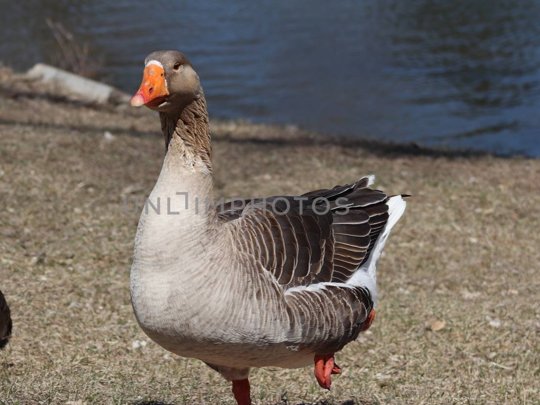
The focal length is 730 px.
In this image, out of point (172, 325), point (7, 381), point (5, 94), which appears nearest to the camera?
point (172, 325)

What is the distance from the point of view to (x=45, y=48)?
48.8 ft

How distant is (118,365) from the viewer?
4.54 meters

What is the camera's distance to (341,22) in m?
17.5

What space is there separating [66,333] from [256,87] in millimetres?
9802

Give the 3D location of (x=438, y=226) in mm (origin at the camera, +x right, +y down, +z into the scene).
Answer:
(1634, 236, 7197)

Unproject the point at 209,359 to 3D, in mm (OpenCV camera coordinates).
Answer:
(-266, 687, 3183)

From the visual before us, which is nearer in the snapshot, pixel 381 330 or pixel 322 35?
pixel 381 330

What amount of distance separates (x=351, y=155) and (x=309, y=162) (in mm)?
743

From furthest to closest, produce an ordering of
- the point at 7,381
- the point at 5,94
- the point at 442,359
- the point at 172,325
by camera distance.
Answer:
the point at 5,94
the point at 442,359
the point at 7,381
the point at 172,325

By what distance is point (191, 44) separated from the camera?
15.8m

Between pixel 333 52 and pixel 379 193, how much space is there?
12405mm

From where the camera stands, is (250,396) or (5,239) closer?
(250,396)

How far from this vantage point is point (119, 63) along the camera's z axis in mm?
14508

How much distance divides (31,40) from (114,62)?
225 centimetres

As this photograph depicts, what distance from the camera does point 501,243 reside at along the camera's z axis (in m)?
6.94

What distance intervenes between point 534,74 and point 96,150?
33.6ft

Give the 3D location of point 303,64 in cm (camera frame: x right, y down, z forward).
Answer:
(69, -287, 1531)

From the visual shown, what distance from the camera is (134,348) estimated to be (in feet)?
15.7

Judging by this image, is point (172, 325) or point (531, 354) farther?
point (531, 354)

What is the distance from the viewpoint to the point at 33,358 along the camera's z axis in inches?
177

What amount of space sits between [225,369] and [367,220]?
1.03m

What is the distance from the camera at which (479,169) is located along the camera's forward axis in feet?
29.4
